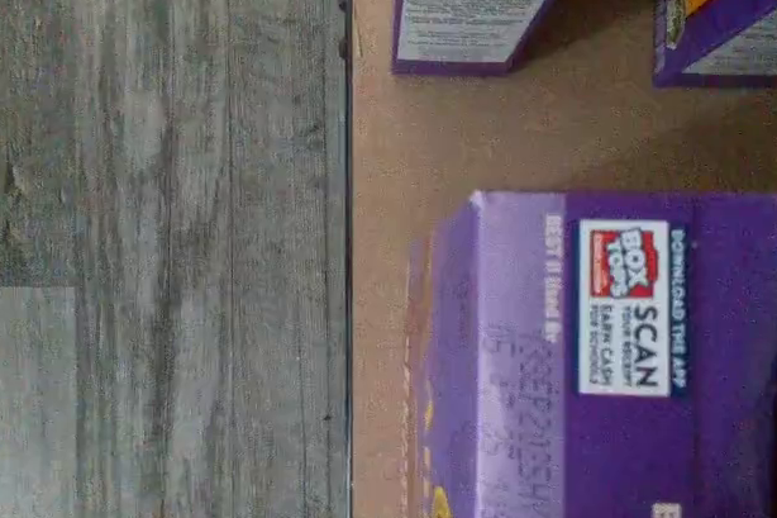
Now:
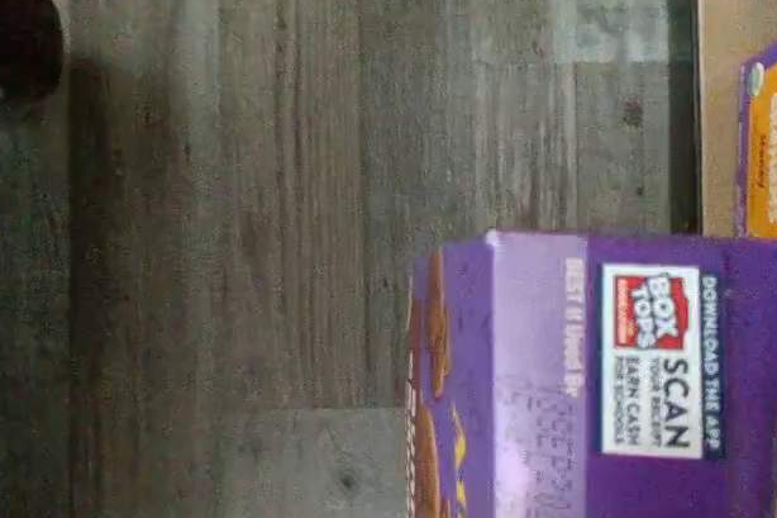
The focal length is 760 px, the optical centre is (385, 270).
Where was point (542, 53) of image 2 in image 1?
out of view
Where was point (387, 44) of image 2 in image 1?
out of view
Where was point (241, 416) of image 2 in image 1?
out of view
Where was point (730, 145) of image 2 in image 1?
out of view
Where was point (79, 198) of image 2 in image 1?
out of view
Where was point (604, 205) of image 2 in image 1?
out of view
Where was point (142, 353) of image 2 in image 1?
out of view
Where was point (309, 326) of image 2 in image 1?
out of view
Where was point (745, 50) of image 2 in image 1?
out of view
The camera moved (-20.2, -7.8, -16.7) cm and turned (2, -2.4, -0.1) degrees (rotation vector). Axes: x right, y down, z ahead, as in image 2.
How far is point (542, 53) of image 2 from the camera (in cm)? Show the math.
Match in image 1: out of view, so can't triangulate
Depth by eye ~ 55.9 cm
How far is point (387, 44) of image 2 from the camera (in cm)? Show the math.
Match in image 1: out of view, so can't triangulate
Depth by eye ~ 56.0 cm
